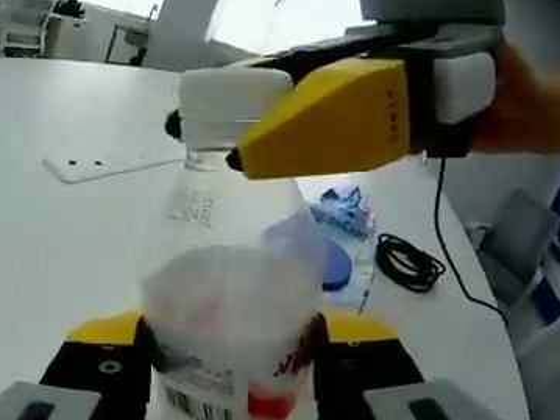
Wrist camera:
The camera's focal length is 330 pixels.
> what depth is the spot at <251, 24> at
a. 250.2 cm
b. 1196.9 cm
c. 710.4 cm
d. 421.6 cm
a
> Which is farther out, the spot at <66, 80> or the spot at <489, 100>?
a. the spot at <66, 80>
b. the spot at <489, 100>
a
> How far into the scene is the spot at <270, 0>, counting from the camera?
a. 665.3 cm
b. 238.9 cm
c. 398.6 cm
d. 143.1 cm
b
